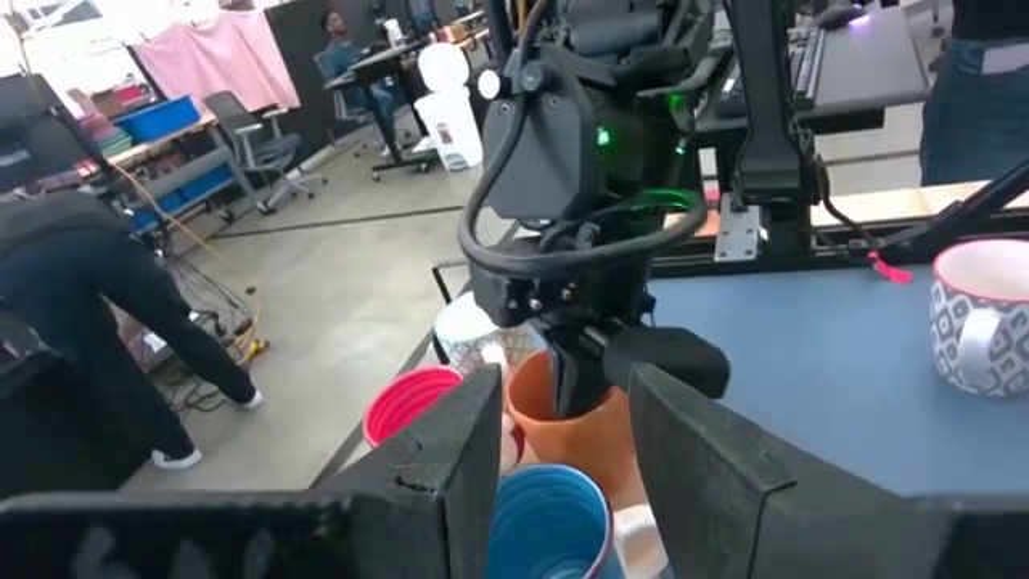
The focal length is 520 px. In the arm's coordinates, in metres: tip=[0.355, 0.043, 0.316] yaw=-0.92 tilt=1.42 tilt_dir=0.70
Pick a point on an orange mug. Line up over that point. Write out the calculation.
Orange mug: at (566, 428)
Where the gripper would land: below the image
Error right in the image ≈ -0.029 m
Error up in the image ≈ 0.174 m
Image right, in the arm's axes = (cos(yaw), sin(yaw)) = (cos(-0.92), sin(-0.92)) = (0.606, -0.796)
Image up, in the arm's axes = (-sin(yaw), cos(yaw)) = (0.796, 0.606)
Move = error right * image right + error up * image up = -0.029 * (0.606, -0.796) + 0.174 * (0.796, 0.606) = (0.121, 0.129) m
Goal = tip + move = (0.355, 0.043) + (0.121, 0.129) = (0.476, 0.172) m
Distance to move = sqrt(0.121^2 + 0.129^2) = 0.177 m
Lined up already (within 0.02 m)? 0.177 >= 0.02, so no
